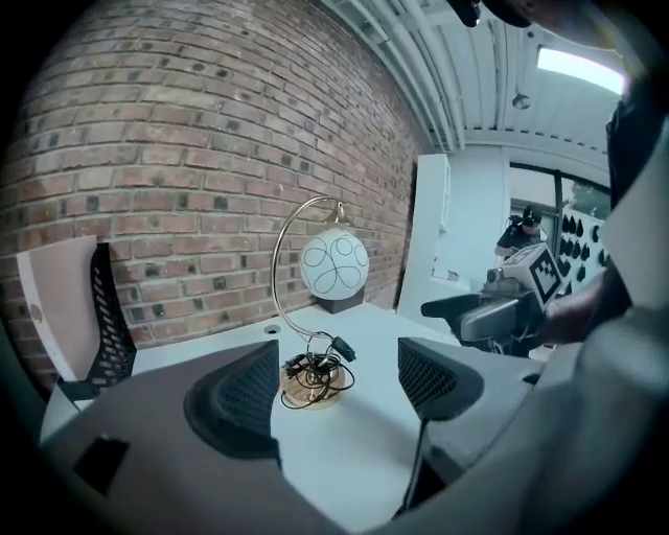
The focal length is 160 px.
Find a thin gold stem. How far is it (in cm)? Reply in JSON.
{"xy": [273, 275], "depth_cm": 20.3}
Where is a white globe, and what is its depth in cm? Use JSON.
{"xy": [335, 261], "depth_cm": 24.6}
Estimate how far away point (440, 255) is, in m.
1.851
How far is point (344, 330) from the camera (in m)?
0.550
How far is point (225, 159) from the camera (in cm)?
34.0
